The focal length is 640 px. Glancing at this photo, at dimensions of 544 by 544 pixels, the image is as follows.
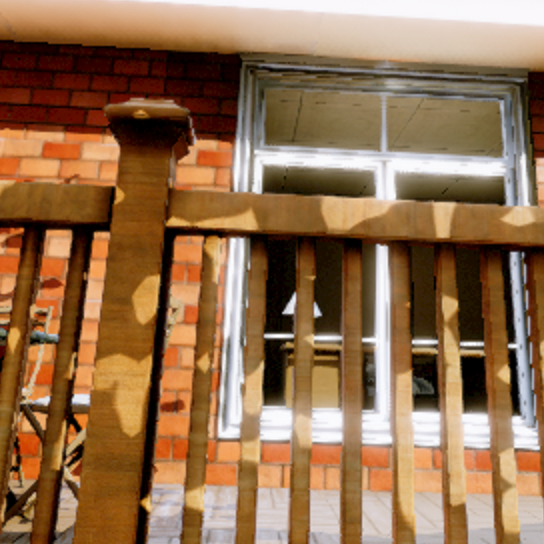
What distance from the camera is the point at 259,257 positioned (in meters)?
1.12

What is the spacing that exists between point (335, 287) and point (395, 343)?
25.5 feet

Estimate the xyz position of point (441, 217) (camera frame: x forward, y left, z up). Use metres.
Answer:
(1.12, -0.30, 0.10)

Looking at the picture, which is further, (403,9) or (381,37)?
(381,37)

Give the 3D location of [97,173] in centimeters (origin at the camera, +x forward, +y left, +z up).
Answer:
(410, 113, 66)

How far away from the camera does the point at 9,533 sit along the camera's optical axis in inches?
108

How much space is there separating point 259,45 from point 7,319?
2326mm

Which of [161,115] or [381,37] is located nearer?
[161,115]

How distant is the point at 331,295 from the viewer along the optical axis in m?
8.84

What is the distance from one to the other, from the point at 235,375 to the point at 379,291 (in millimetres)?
1027

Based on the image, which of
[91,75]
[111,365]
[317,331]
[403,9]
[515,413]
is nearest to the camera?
[111,365]

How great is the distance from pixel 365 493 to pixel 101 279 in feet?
6.48

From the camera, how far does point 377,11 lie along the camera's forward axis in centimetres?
365

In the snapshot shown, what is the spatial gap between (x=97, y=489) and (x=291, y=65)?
366 centimetres

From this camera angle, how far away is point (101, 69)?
13.7 feet

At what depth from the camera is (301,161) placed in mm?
4195

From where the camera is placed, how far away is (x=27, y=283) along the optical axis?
1098mm

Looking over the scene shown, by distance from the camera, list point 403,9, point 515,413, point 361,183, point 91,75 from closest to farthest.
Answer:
1. point 403,9
2. point 91,75
3. point 515,413
4. point 361,183

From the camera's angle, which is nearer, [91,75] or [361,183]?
[91,75]

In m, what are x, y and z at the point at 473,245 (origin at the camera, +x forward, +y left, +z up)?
(1.14, -0.36, 0.06)

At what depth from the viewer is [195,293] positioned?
4.03m

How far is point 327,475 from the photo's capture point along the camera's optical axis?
3.92 meters

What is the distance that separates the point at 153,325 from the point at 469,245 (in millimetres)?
563
